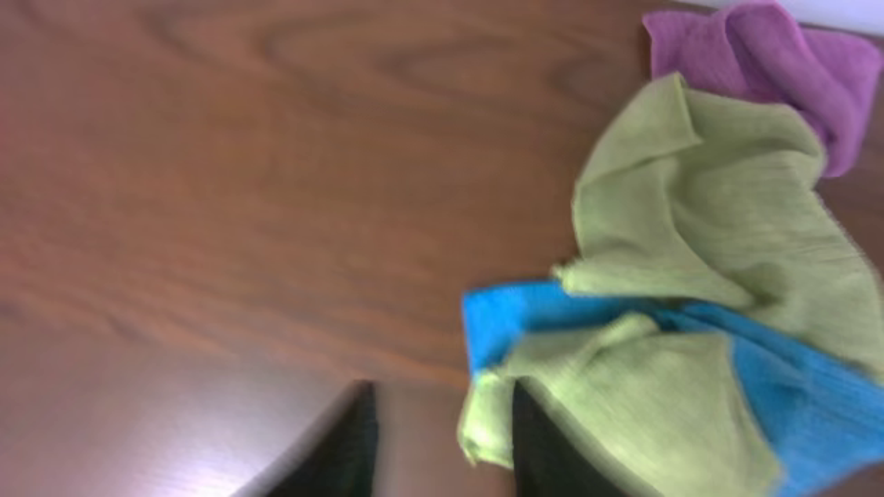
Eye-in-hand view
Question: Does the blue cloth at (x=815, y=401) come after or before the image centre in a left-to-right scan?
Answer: after

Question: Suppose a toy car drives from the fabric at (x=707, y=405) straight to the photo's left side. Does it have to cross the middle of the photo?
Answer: yes

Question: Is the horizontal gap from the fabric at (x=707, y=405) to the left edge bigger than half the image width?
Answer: yes

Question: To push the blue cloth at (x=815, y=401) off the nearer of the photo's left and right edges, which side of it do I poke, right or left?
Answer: left

